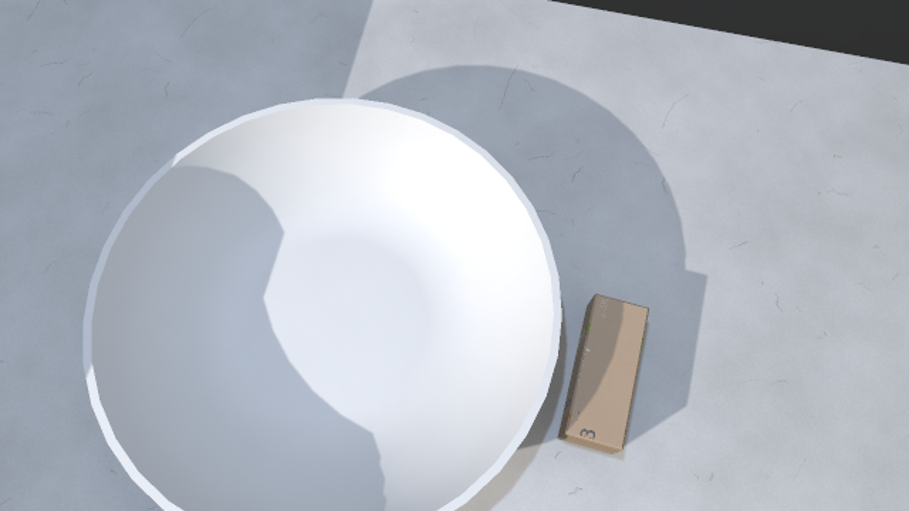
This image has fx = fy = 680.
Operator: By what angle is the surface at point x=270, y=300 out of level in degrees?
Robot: 0
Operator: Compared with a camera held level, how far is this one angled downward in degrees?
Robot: 69
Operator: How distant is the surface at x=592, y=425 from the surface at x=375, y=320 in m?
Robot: 0.095
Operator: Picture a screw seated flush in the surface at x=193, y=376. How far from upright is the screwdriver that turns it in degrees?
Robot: 33
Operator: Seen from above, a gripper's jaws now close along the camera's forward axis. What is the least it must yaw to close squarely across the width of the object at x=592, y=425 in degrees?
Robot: 74
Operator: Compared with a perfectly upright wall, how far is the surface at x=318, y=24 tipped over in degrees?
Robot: 90
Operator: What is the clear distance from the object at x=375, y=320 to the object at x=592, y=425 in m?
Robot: 0.018
